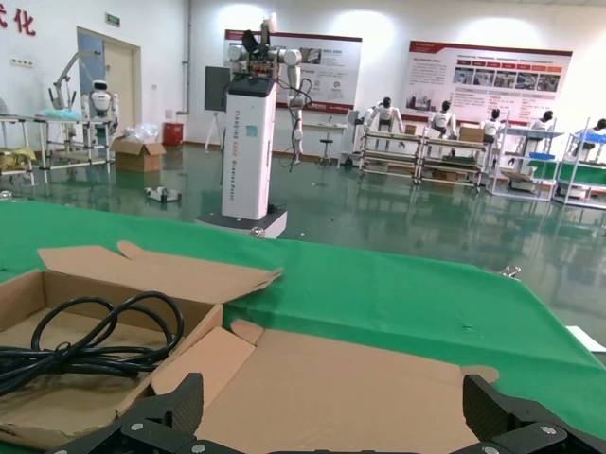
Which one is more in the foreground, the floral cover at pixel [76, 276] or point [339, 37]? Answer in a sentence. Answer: I don't see a floral cover.
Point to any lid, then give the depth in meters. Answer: [359, 388], 0.37 m
